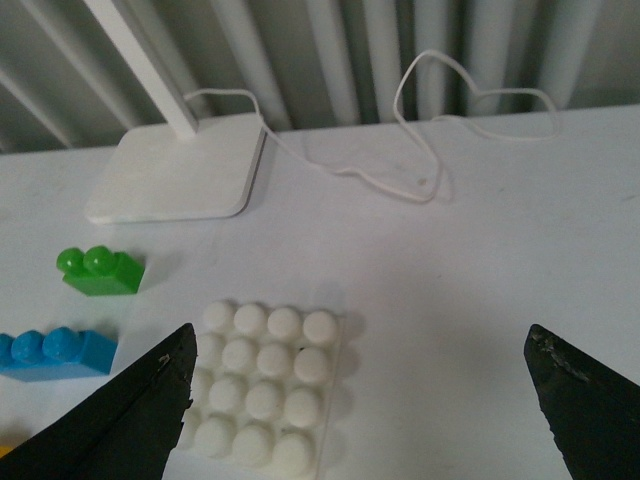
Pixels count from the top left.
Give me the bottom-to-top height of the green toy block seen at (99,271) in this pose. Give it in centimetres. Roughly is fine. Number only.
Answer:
6
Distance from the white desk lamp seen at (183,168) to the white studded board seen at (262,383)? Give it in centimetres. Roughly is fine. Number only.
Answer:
29
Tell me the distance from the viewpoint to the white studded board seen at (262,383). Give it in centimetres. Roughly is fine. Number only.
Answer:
31
